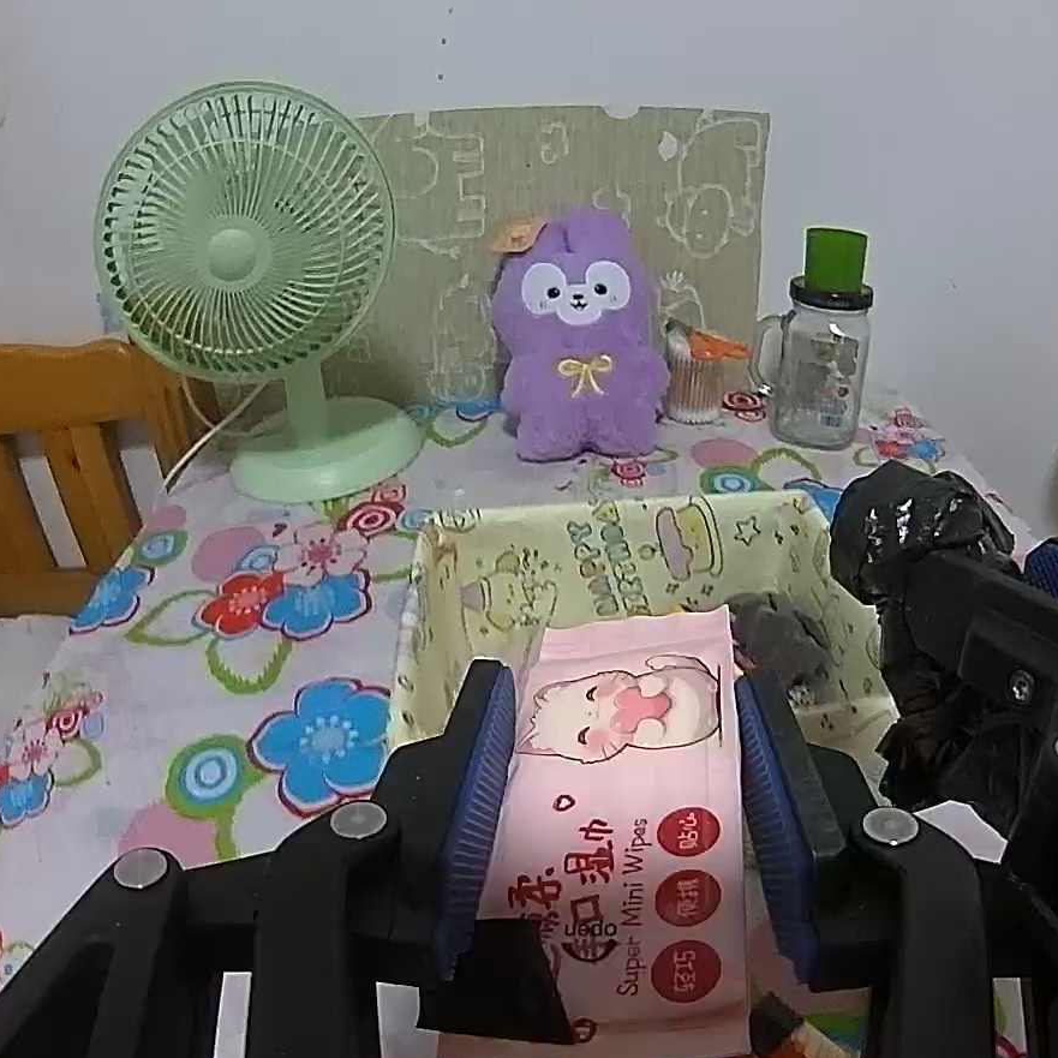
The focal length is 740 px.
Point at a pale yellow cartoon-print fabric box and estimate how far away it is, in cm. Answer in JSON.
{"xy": [498, 575], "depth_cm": 36.3}
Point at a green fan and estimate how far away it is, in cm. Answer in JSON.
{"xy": [245, 217], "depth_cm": 40.0}
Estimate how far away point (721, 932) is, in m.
0.082
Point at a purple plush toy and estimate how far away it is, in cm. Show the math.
Location: (585, 381)
Endpoints: (502, 343), (652, 327)
Size in the image = √((652 - 502)² + (343 - 327)²) = 151 px
Real size ≈ 12.7 cm
Depth = focal length · real size / size in the image = 740 · 12.7 / 151 = 62.2 cm
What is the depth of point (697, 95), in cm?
60.6
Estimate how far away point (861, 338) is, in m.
0.591
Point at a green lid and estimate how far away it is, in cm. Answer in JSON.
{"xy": [832, 256], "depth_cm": 56.0}
